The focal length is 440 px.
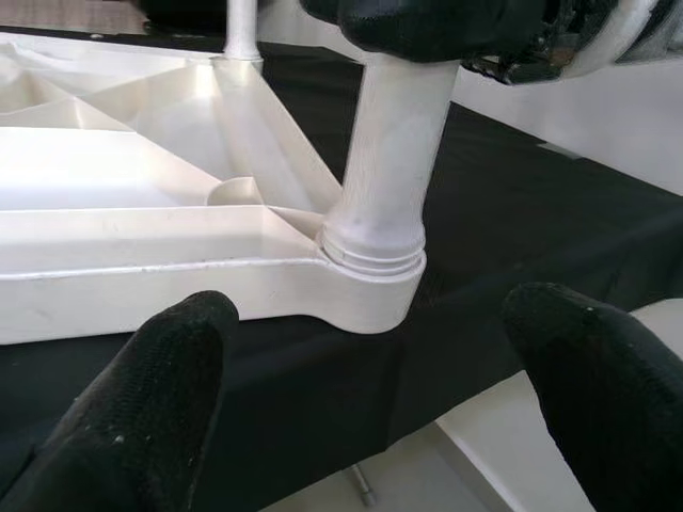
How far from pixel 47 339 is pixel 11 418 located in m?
0.04

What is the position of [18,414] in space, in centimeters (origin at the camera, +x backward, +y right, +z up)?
(-16.0, -12.1, -5.8)

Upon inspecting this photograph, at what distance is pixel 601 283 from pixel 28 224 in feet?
1.39

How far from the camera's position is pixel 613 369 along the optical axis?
68 millimetres

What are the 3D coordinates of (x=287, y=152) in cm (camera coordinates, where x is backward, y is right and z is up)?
(-36.5, -5.0, 8.8)

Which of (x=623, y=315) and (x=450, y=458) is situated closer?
(x=623, y=315)

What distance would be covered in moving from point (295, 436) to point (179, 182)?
0.559 feet

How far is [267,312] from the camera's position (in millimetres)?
216

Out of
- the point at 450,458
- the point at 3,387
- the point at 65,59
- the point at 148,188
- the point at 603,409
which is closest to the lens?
the point at 603,409

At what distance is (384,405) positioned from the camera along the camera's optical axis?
0.27 meters

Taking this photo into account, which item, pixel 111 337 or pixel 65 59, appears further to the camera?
pixel 65 59

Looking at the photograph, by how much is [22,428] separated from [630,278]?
48.6cm

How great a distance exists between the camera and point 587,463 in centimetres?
7.1

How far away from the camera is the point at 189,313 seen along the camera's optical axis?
0.266 ft

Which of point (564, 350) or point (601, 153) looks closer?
point (564, 350)

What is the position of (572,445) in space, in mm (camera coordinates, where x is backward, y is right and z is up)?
(-74, 38, -32)

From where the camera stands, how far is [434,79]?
0.16 metres

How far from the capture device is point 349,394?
0.800ft

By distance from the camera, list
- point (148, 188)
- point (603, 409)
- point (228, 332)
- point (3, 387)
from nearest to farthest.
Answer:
point (603, 409) < point (228, 332) < point (3, 387) < point (148, 188)

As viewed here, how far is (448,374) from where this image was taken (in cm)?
29.2

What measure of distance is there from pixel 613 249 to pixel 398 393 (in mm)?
253

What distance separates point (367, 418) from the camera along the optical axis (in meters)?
0.26

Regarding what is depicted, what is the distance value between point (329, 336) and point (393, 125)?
108 millimetres
